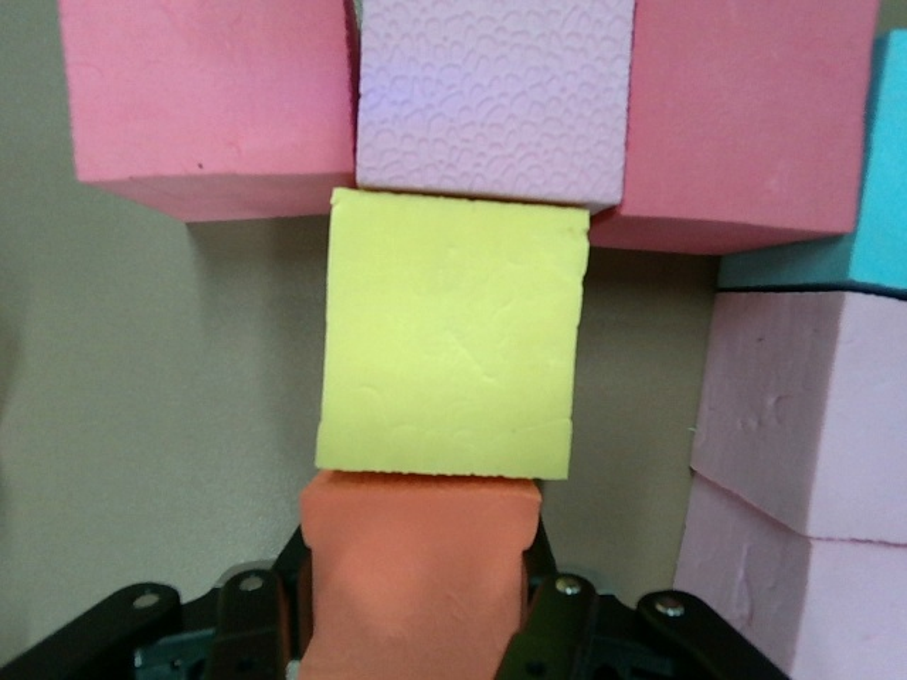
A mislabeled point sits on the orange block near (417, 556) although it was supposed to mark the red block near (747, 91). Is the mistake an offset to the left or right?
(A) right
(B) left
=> (B) left
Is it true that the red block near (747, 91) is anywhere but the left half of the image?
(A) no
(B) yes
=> (B) yes
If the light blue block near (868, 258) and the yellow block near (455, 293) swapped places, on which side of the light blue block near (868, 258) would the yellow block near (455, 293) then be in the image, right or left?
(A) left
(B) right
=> (B) right
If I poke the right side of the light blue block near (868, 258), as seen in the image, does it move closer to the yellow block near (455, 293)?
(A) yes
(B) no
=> (A) yes
